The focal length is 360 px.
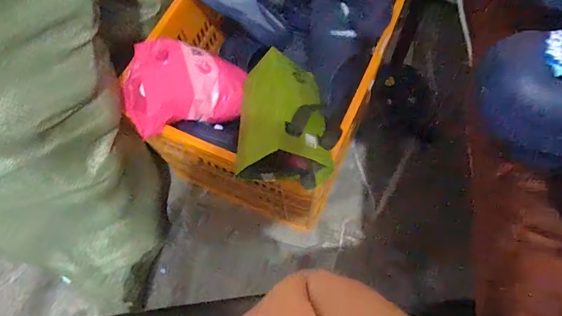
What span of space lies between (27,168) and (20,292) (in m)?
0.623

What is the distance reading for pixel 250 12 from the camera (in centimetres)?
78.9

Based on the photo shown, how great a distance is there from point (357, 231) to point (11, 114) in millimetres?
793

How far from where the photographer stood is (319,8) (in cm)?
81.9

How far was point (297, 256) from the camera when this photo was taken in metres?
0.995

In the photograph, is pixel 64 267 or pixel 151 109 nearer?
pixel 151 109

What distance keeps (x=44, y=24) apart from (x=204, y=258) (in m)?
0.691

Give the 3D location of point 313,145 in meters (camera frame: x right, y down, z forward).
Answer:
(0.051, -0.019, 0.577)

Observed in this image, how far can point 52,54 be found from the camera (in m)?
0.513

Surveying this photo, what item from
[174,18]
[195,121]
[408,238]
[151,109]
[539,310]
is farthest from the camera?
[408,238]

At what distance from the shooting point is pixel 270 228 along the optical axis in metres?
1.005

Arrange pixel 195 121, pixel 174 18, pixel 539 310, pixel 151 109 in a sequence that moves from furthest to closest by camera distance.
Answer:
1. pixel 174 18
2. pixel 195 121
3. pixel 151 109
4. pixel 539 310

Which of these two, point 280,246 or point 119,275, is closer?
point 119,275

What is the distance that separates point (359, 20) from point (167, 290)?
2.693 ft

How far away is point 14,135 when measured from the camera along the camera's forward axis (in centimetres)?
51.7

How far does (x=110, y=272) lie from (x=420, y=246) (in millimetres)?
763

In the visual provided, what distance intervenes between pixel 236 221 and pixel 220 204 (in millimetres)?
69

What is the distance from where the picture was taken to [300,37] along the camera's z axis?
0.843m

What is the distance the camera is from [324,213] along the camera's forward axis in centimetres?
101.0

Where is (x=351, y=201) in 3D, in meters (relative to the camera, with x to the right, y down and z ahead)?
(0.195, 0.120, 1.003)

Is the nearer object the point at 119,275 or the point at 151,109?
the point at 151,109

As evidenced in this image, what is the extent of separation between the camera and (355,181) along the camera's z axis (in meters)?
1.016

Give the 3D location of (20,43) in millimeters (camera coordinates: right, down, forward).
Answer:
(-341, -149, 476)
